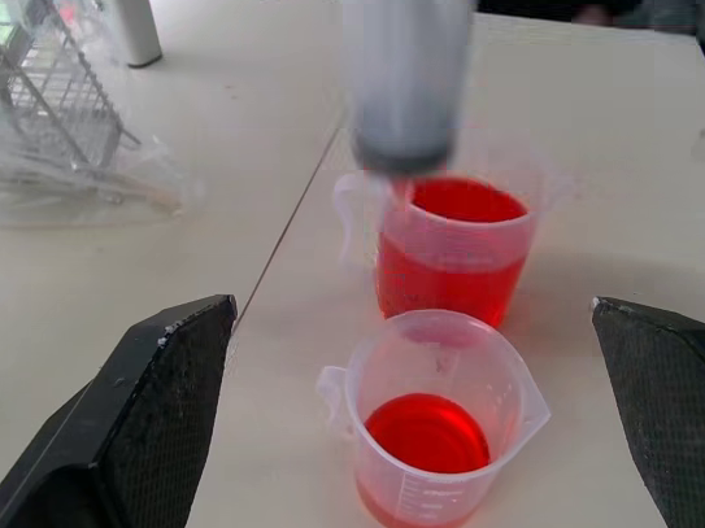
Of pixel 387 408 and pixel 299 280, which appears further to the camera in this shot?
pixel 299 280

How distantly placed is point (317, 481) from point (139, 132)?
1.174 feet

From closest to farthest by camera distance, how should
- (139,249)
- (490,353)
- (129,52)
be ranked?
(490,353)
(139,249)
(129,52)

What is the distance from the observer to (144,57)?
0.555 metres

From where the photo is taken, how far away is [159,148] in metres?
0.441

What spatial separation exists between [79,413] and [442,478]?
0.494 ft

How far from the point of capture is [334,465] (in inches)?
10.43

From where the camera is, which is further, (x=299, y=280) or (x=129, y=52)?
(x=129, y=52)

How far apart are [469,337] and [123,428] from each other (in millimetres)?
187

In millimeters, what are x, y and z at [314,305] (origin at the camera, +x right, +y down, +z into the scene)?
(-25, 28, 338)

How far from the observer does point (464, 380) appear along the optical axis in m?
0.248

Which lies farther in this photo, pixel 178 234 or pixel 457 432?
pixel 178 234

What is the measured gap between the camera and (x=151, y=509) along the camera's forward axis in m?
0.065

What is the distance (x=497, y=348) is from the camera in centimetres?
22.1

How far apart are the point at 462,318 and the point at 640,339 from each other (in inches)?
5.66

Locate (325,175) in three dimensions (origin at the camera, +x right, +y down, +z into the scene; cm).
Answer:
(-2.3, -7.4, 43.4)

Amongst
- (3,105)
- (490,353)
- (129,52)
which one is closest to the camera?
(490,353)

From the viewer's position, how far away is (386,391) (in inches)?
9.97

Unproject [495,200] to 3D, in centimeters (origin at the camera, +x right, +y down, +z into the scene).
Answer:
(8.5, -3.8, 30.3)

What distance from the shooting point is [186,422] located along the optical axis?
0.246ft

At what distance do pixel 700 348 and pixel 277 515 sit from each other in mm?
226

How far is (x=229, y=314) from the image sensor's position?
0.096m

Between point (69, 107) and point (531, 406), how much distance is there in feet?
1.111
